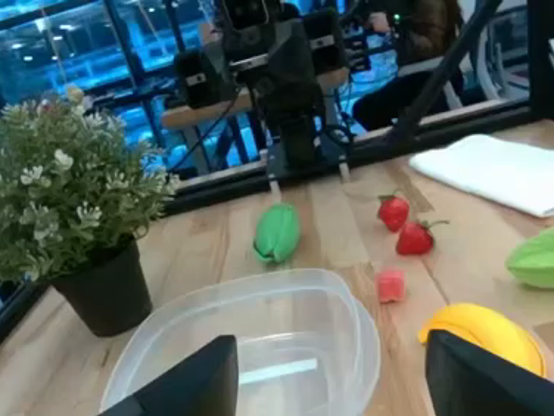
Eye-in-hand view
In the pointing direction, the distance still to close between the jaws and the green leaf-shaped toy vegetable at (277, 226) is 399 millimeters.
The left-right offset of the green leaf-shaped toy vegetable at (277, 226) with respect to the end effector is 19 millimeters to the left.
